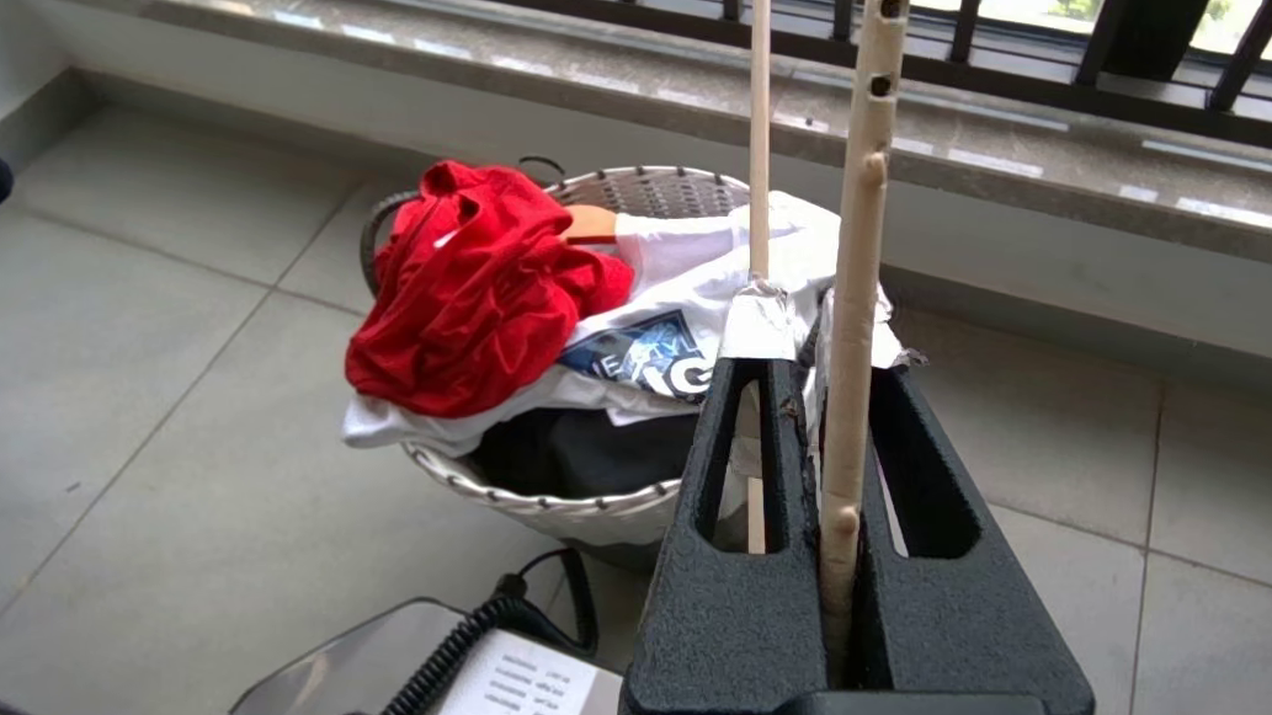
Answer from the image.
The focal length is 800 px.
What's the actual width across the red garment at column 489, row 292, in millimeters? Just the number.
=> 203
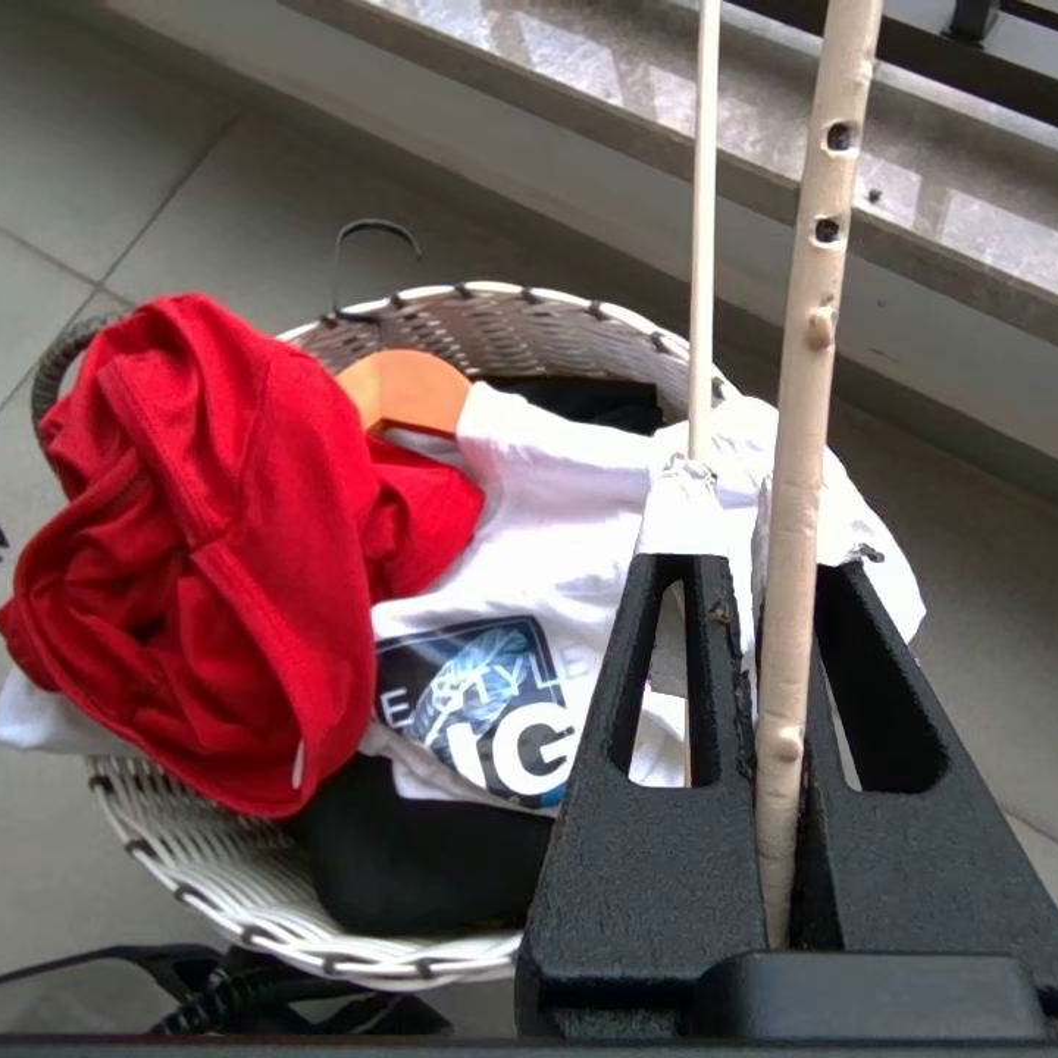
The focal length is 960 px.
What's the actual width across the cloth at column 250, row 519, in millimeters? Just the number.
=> 169
